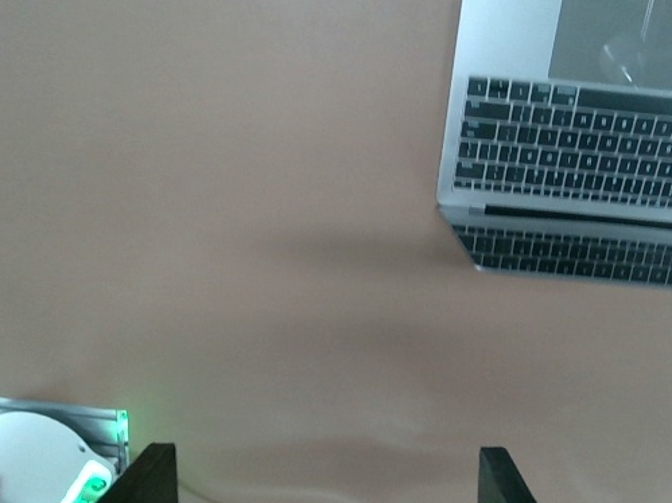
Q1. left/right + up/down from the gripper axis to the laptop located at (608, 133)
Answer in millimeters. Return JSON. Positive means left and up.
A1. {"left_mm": -234, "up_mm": 150}

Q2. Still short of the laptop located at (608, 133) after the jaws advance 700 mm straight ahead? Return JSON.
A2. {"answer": false}

